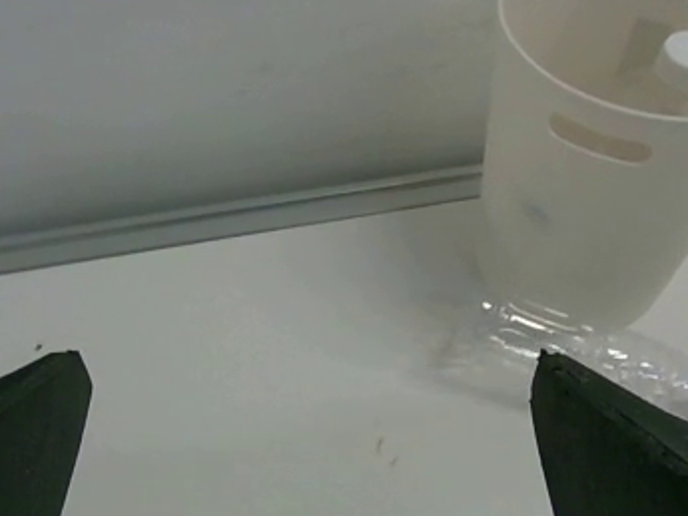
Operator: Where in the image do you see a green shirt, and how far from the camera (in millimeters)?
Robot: I don't see a green shirt.
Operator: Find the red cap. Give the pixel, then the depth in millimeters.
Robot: The camera can't see the red cap from here.
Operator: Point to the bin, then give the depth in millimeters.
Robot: 629,176, 458 mm
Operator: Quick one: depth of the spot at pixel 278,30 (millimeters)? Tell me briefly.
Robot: Close to 624 mm.
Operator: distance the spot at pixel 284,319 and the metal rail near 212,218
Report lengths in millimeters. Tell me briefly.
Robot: Looks like 138 mm.
